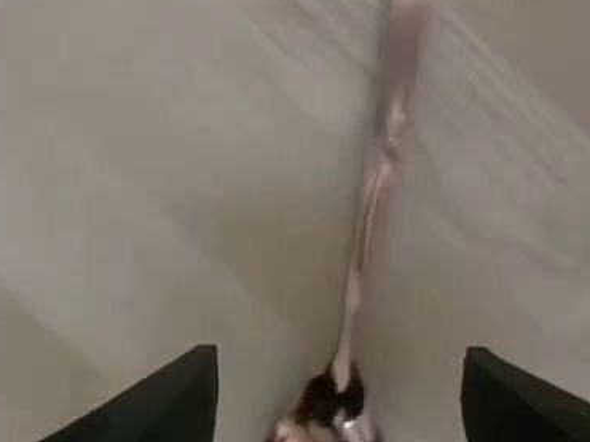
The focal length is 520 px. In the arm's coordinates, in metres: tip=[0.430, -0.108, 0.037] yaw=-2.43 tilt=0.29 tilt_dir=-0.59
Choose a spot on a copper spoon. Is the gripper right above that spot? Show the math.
Copper spoon: at (334, 414)
Where the gripper would land: (335, 325)
Gap right in the image ≈ 0.000 m
Gap up in the image ≈ -0.026 m
Image right, in the arm's axes = (cos(yaw), sin(yaw)) = (cos(-2.43), sin(-2.43)) = (-0.757, -0.653)
Image up, in the arm's axes = (-sin(yaw), cos(yaw)) = (0.653, -0.757)
Move = gap right * image right + gap up * image up = 0.000 * (-0.757, -0.653) + (-0.026) * (0.653, -0.757) = (-0.017, 0.020) m
Target = tip + move = (0.430, -0.108) + (-0.017, 0.020) = (0.413, -0.088) m
Distance to move = sqrt((-0.017)^2 + 0.020^2) = 0.026 m
Lined up (within 0.02 m)? 0.026 >= 0.02, so no
